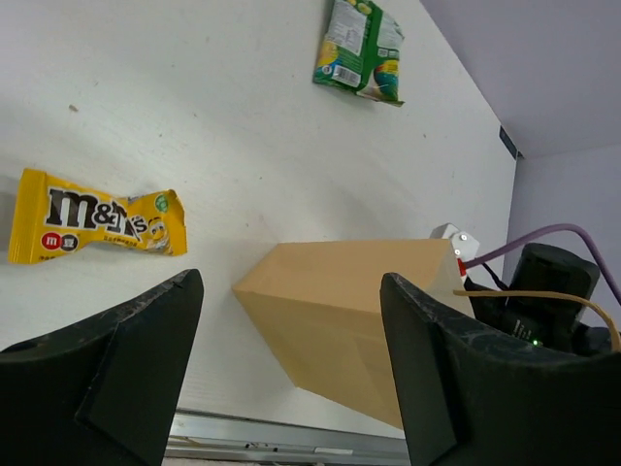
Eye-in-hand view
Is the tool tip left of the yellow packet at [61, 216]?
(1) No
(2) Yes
1
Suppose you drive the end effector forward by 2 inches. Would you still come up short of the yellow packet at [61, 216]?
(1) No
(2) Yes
2
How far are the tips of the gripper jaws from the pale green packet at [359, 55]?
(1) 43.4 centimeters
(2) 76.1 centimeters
1
